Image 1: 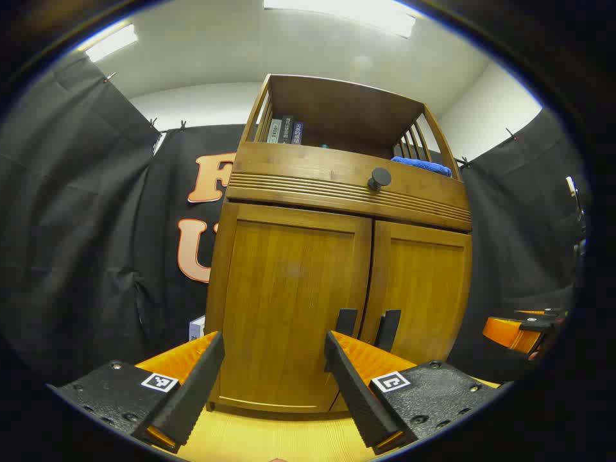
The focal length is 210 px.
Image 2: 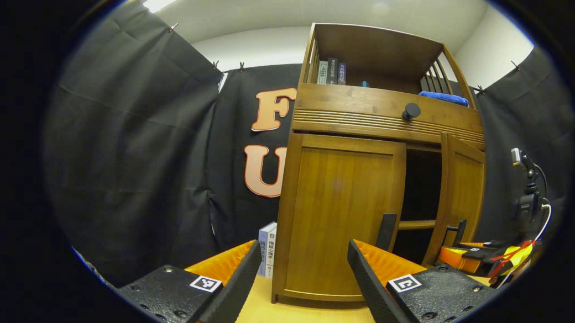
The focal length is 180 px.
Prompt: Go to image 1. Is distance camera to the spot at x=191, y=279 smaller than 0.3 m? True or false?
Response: false

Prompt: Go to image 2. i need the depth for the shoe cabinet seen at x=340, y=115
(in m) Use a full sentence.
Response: The shoe cabinet seen at x=340, y=115 appears at a camera distance of 0.383 m.

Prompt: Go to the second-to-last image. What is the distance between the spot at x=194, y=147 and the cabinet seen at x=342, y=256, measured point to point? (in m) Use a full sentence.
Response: A straight line from the spot at x=194, y=147 to the cabinet seen at x=342, y=256 would be 1.089 m long.

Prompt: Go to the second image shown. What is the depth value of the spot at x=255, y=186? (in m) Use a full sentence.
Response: Measured from the camera, the spot at x=255, y=186 is 0.972 m away.

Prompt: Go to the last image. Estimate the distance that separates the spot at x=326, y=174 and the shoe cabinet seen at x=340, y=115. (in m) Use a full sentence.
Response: A straight line from the spot at x=326, y=174 to the shoe cabinet seen at x=340, y=115 would be 0.160 m long.

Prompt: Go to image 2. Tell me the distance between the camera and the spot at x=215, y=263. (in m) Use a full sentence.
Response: The distance between the lens and the spot at x=215, y=263 is 0.097 m.

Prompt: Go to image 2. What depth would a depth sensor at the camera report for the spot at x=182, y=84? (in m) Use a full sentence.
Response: The scene depth at the spot at x=182, y=84 is 0.790 m.

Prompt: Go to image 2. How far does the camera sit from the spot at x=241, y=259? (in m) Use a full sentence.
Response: The distance between the lens and the spot at x=241, y=259 is 0.112 m.

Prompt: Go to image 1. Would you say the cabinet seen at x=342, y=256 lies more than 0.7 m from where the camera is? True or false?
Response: false

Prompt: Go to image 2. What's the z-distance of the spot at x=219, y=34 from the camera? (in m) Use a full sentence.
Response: Seen from the camera, the spot at x=219, y=34 lies at a depth of 1.958 m.

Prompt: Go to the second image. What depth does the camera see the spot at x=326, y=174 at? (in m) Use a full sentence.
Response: The photo places the spot at x=326, y=174 at a depth of 0.371 m.

